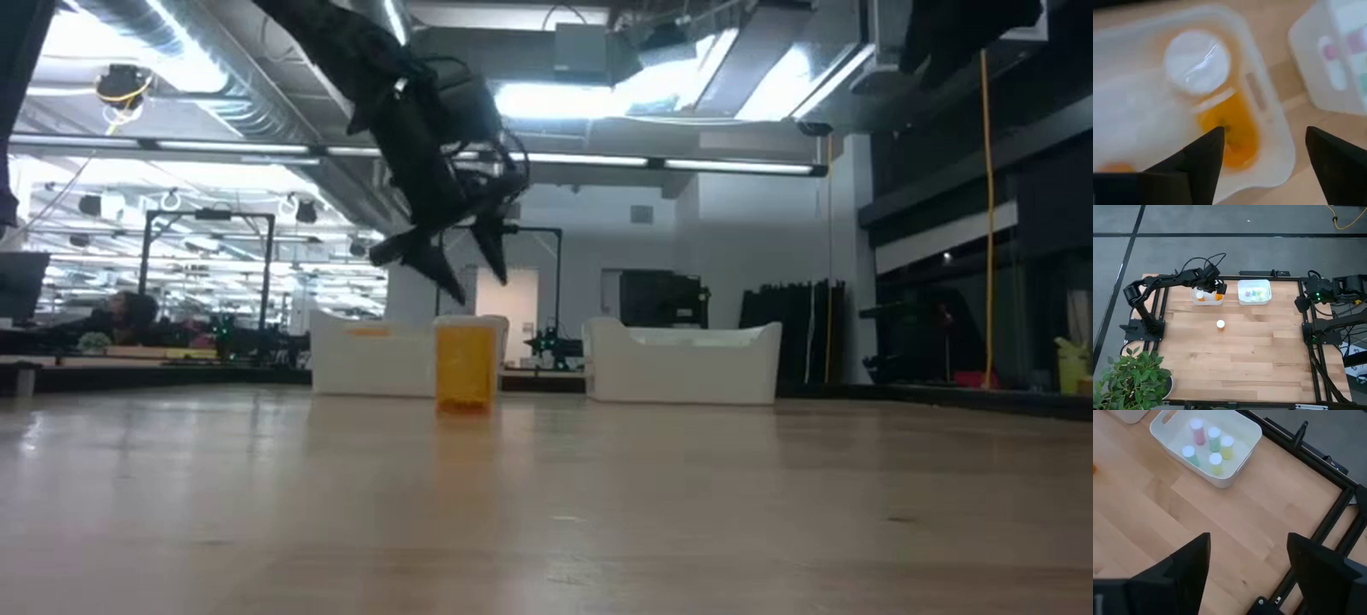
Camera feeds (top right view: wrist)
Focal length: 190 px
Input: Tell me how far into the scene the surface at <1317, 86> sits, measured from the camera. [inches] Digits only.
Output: 8.3
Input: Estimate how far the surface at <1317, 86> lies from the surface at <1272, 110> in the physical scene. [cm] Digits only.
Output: 6.1
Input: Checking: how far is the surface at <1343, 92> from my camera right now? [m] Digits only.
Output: 0.179
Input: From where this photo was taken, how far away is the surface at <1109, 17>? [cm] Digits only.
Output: 17.4
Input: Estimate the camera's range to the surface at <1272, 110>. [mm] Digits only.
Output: 222
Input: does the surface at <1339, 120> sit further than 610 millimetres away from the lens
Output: No.
